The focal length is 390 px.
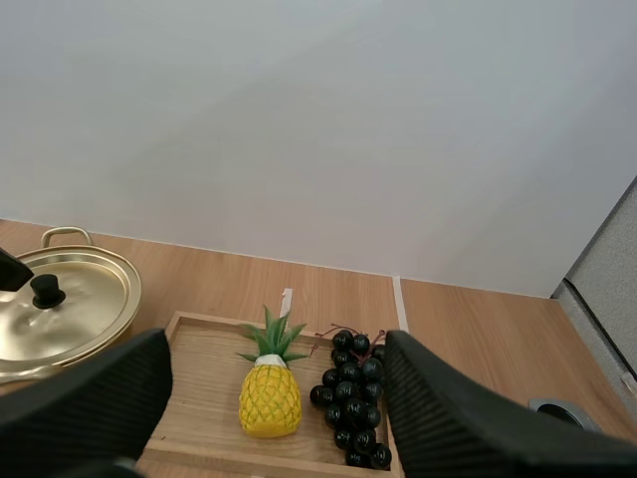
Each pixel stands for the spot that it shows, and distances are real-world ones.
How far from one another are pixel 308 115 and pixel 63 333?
0.346m

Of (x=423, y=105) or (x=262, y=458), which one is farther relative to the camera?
(x=423, y=105)

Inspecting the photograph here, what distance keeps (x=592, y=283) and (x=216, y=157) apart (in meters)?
0.564

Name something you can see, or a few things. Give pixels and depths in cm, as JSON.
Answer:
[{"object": "pineapple", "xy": [269, 397], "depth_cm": 34.9}]

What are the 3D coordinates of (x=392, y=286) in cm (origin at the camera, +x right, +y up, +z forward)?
(11.0, -6.7, 59.3)

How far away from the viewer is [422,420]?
0.084 m

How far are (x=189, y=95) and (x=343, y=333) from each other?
0.332m

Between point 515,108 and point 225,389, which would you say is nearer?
point 225,389

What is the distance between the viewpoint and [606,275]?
0.536m

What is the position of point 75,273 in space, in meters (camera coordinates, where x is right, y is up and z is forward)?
(-0.271, -0.034, 0.422)

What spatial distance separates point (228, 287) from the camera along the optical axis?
0.542 m

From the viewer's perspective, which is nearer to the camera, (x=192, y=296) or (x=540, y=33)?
(x=540, y=33)

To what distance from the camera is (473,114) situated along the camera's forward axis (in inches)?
17.84

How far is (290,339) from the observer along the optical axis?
15.97 inches

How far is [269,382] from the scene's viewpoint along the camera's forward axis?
0.359m

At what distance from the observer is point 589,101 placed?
440 millimetres

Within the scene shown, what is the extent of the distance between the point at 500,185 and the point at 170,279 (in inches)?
18.34

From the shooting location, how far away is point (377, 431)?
376 mm
